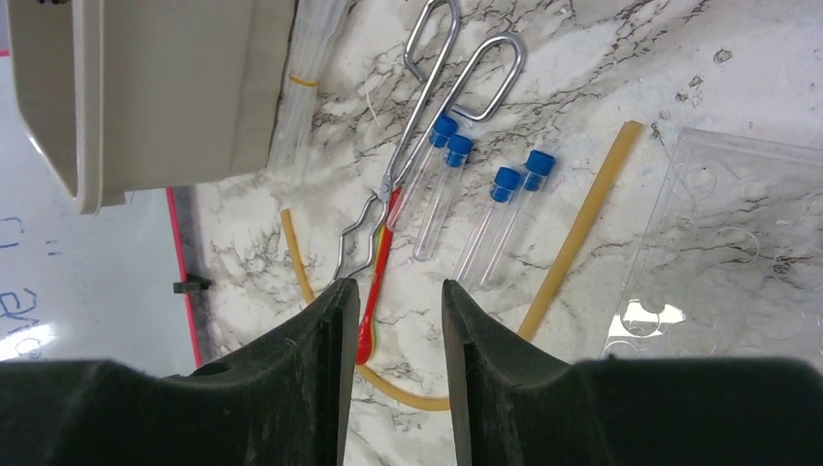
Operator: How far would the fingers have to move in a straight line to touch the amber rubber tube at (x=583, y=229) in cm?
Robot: 11.0
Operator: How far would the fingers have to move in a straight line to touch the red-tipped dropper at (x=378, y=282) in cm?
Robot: 15.8
